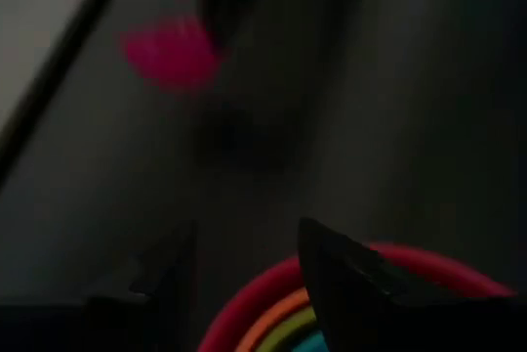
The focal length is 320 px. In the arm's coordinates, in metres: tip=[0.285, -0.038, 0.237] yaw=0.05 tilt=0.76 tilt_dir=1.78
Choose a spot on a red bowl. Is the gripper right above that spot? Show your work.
Red bowl: at (278, 282)
Spot straight below the gripper: (266, 278)
Offset right in the image ≈ 0.009 m
Offset up in the image ≈ -0.003 m
Image right, in the arm's axes = (cos(yaw), sin(yaw)) = (cos(0.05), sin(0.05)) = (0.999, 0.050)
Image up, in the arm's axes = (-sin(yaw), cos(yaw)) = (-0.050, 0.999)
Move = offset right · image right + offset up · image up = 0.009 · (0.999, 0.050) + (-0.003) · (-0.050, 0.999) = (0.009, -0.003) m
New position = tip + move = (0.285, -0.038) + (0.009, -0.003) = (0.294, -0.041) m
Distance to move = √(0.009² + (-0.003)²) = 0.009 m
Lined up (within 0.02 m)? 0.009 < 0.02, so yes
